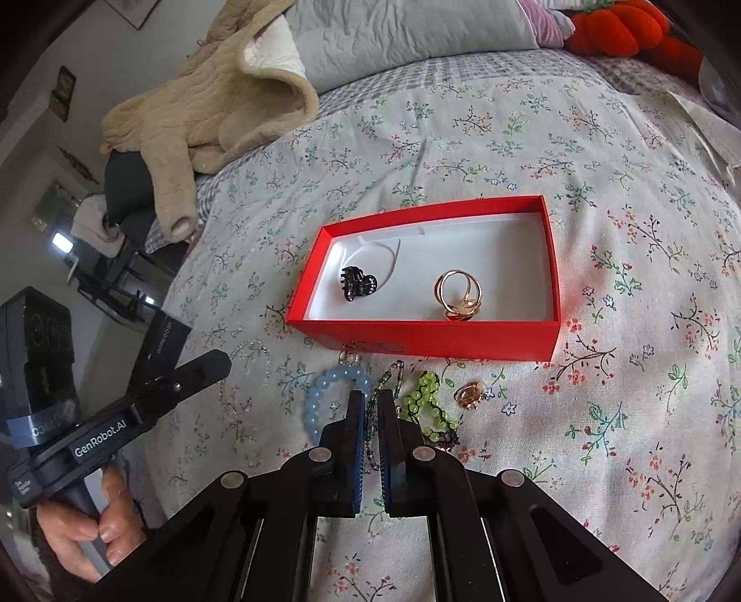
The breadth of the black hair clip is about 0.023 metres.
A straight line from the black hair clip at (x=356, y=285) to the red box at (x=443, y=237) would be 0.071 metres long.
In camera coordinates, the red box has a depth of 0.192 metres.
